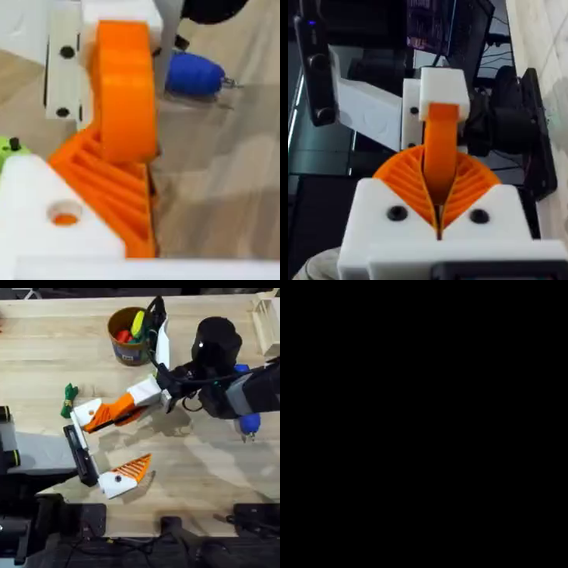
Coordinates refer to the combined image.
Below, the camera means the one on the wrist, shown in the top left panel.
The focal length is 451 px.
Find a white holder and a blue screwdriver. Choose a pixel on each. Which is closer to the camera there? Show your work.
White holder: at (36, 234), depth ≈ 9.8 cm
Blue screwdriver: at (193, 73), depth ≈ 49.4 cm
Compare the depths: 9.8 < 49.4
Closer to the camera: white holder
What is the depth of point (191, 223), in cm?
36.4
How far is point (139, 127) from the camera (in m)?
0.151
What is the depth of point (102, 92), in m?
0.153
